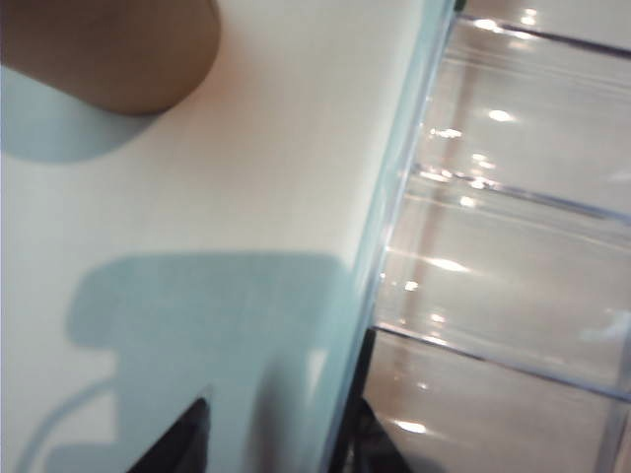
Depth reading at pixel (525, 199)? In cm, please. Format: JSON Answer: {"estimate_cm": 12.3}
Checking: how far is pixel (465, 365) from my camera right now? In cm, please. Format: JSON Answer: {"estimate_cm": 12.0}
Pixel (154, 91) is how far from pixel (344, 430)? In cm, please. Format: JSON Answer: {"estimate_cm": 10.5}
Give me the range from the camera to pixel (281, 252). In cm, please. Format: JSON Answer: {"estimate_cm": 12.7}
